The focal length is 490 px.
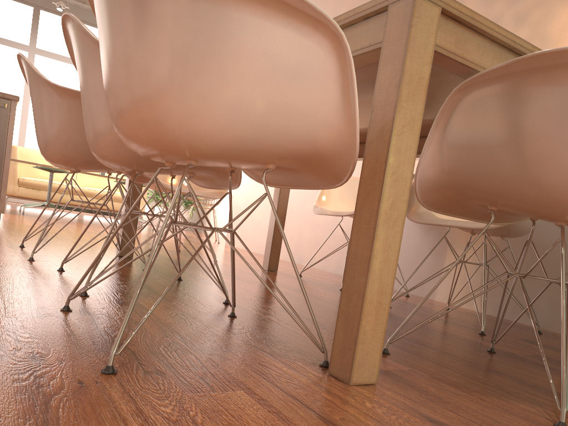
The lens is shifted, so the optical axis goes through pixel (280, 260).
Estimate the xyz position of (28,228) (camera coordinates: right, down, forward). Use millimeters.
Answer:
(-1832, -230, 3553)

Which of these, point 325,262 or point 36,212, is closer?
point 325,262

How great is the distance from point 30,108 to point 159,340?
8.10m

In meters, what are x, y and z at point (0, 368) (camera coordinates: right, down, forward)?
(-0.46, 0.18, 0.80)

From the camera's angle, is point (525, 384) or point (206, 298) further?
point (206, 298)

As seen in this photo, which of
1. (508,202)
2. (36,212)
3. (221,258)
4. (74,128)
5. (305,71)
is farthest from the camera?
(36,212)

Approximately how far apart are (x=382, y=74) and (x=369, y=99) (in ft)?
2.41

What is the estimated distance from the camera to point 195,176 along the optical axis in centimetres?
187

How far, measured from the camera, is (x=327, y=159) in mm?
1074

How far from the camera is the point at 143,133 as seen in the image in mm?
979

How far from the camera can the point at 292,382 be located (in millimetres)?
964

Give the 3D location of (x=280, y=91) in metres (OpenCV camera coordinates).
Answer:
(0.00, -0.33, 0.95)

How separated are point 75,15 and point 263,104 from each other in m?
8.55

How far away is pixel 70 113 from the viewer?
2041 millimetres

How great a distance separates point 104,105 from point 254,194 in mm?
3568

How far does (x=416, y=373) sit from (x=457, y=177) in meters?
0.49

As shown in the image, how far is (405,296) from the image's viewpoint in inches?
116

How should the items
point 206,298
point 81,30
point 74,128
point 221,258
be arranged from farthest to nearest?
point 221,258 → point 74,128 → point 206,298 → point 81,30

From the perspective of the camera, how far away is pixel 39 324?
43.1 inches

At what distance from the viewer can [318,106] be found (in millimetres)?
991

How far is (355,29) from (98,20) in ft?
1.84

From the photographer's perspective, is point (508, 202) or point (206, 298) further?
point (206, 298)

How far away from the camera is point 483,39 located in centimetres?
108
